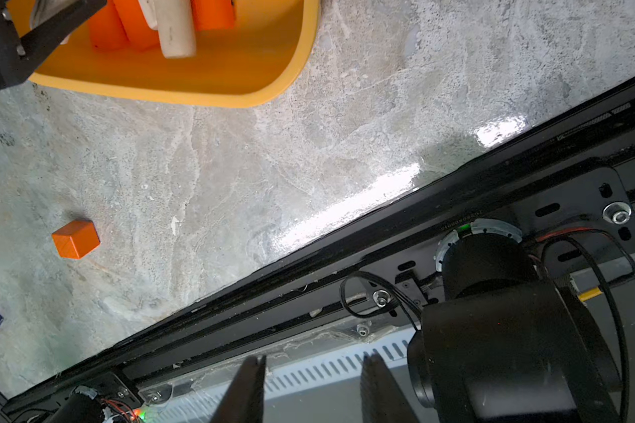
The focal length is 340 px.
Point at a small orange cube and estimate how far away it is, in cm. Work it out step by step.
Location: (78, 240)
Edges: (69, 222), (83, 256)
Span in pixels = √((83 − 69)² + (256 − 222)²) = 37 px
True span ≈ 4.0 cm
Depth = focal length × true span ÷ span in pixels = 340 × 4.0 ÷ 37 = 36.8 cm
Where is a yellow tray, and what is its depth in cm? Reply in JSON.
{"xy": [282, 28], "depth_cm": 24.8}
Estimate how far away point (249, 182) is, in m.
0.314
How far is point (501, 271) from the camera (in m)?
0.230
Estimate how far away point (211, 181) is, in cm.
32.5
